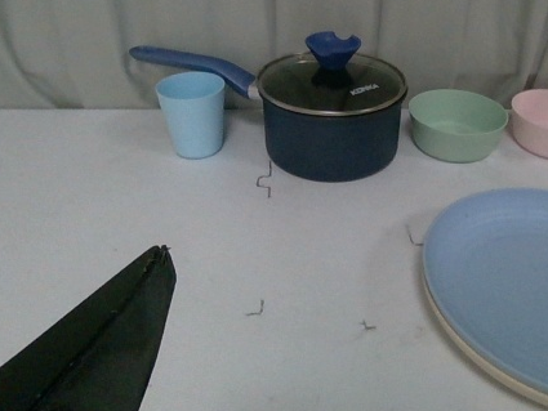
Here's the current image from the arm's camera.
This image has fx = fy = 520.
Question: Looking down from my wrist, is the round matte light blue plate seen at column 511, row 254 off to my left?
Answer: No

Question: gripper cam: up or down to line up with the round matte light blue plate?
Answer: Down

Question: How far away from the viewer does the round matte light blue plate sit?
Answer: About 0.457 meters

